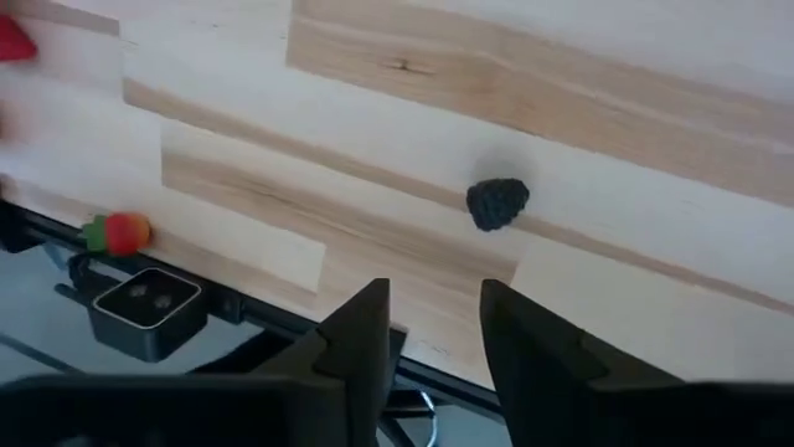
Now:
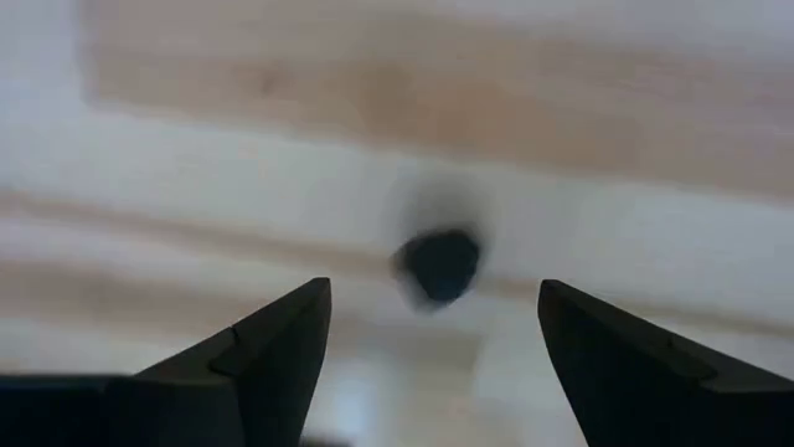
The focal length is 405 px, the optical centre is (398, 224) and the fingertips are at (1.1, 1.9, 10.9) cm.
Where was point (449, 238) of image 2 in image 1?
[504, 184]
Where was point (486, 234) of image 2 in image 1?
[530, 186]
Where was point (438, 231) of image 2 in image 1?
[496, 180]
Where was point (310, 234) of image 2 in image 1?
[410, 170]
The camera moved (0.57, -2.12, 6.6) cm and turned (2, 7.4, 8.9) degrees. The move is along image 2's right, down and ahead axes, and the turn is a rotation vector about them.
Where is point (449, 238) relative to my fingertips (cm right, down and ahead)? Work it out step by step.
In image 1: (504, 184)
Lens distortion: small
Without the rotation = (504, 184) rotated by (-2, -7.4, -8.9) degrees = (443, 187)
Disparity in y = 187 - 238 = -51 px
Pixels from centre = 187 - 224 = -37 px
Depth = (focal length × move down - pixels from centre × move ahead) / disparity = (405 × (-2.12) - (-37) × 6.6) / (-51) = (-858.6 - (-244.2)) / (-51) = -614.4 / (-51) = 12.0 cm
Right of the camera = (x - centre x) × depth / focal length = (449 - 398) × 12.0 / 405 = 1.5 cm
Down from the camera = (y - centre y) × depth / focal length = (238 - 224) × 12.0 / 405 = 0.4 cm
From the fingertips = (right, down, depth) - fingertips = (1.5, 0.4, 12.0) - (1.1, 1.9, 10.9) = (0.4, -1.5, 1.1) cm
If I closed now, would that point be between the fingertips? no
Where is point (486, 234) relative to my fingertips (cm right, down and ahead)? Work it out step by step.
In image 1: (530, 186)
Lens distortion: small
Without the rotation = (530, 186) rotated by (-2, -7.4, -8.9) degrees = (468, 186)
Disparity in y = 186 - 234 = -48 px
Pixels from centre = 186 - 224 = -38 px
Depth = (focal length × move down - pixels from centre × move ahead) / disparity = (405 × (-2.12) - (-38) × 6.6) / (-48) = (-858.6 - (-250.8)) / (-48) = -607.8 / (-48) = 12.7 cm
Right of the camera = (x - centre x) × depth / focal length = (486 - 398) × 12.7 / 405 = 2.8 cm
Down from the camera = (y - centre y) × depth / focal length = (234 - 224) × 12.7 / 405 = 0.3 cm
From the fingertips = (right, down, depth) - fingertips = (2.8, 0.3, 12.7) - (1.1, 1.9, 10.9) = (1.7, -1.6, 1.8) cm
If I closed now, would that point be between the fingertips? no
